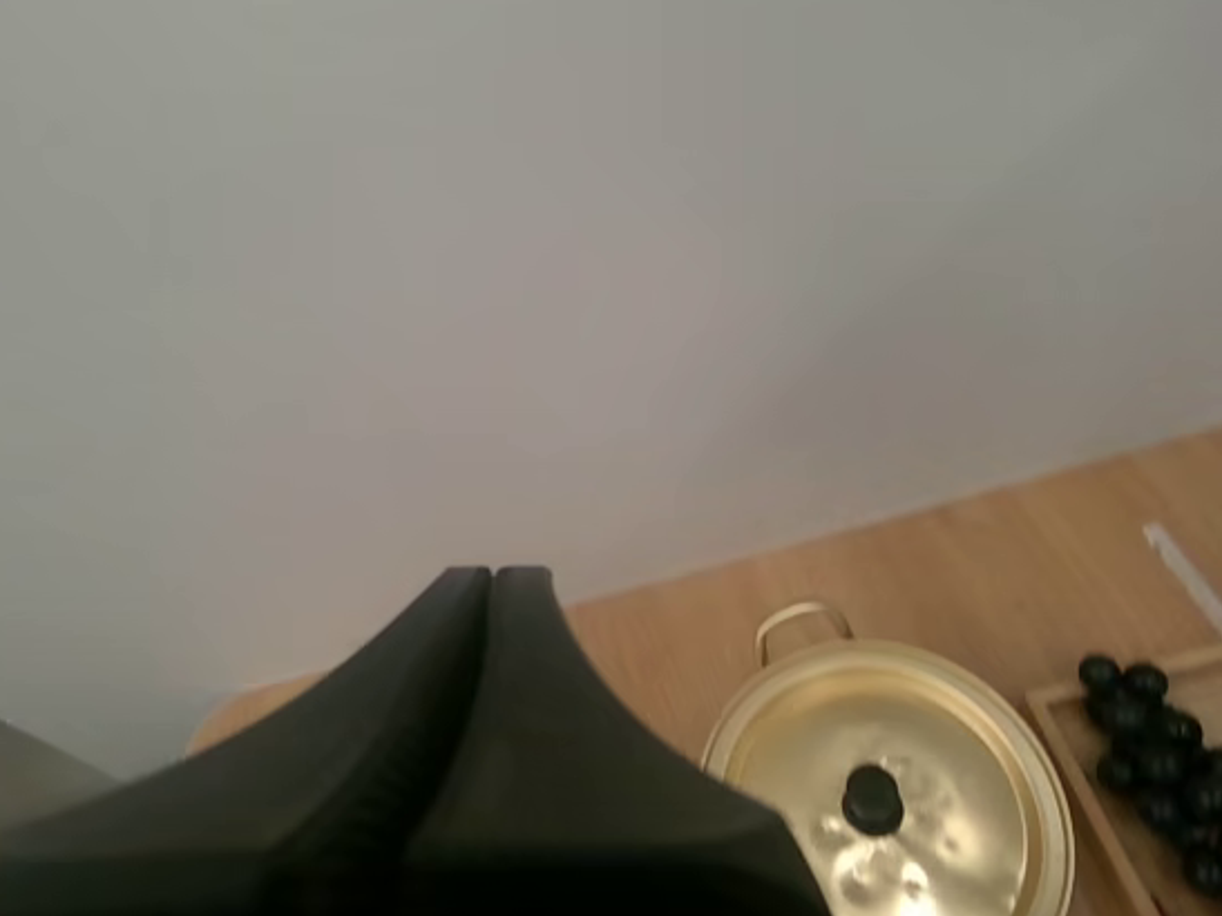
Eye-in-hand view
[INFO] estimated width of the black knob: 26 mm
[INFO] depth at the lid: 414 mm
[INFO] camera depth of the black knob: 393 mm
